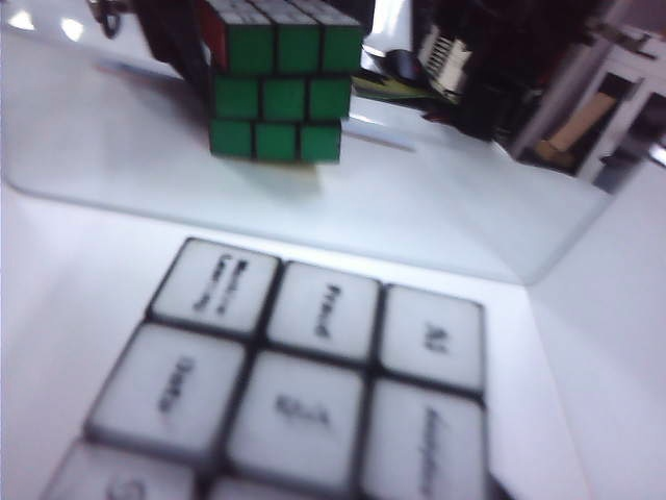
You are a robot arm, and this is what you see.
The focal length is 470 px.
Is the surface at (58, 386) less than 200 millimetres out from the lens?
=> yes
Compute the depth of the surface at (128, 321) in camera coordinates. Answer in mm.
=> 133 millimetres
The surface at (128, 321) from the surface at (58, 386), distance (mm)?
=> 24 millimetres
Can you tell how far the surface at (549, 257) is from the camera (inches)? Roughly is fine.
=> 9 inches
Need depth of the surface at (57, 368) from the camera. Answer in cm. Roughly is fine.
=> 12 centimetres
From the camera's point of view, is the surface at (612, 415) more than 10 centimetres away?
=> yes
